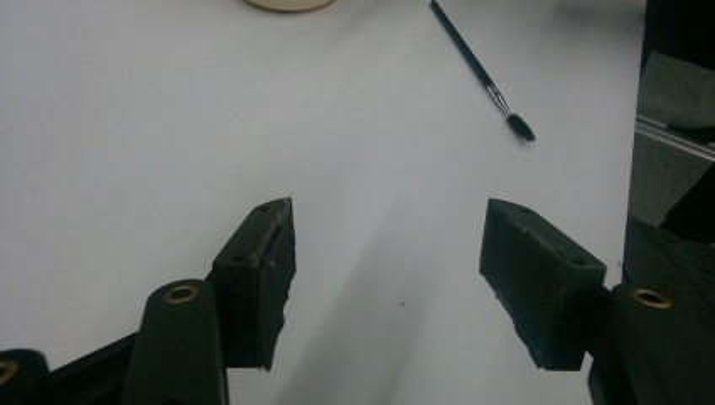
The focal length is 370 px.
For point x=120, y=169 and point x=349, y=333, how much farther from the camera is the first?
39 mm

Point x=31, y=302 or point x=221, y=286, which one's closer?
point x=221, y=286

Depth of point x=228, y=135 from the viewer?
228 mm

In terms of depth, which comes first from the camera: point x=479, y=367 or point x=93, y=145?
point x=479, y=367

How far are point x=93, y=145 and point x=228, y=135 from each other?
78 mm

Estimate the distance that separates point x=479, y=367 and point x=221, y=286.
138 mm

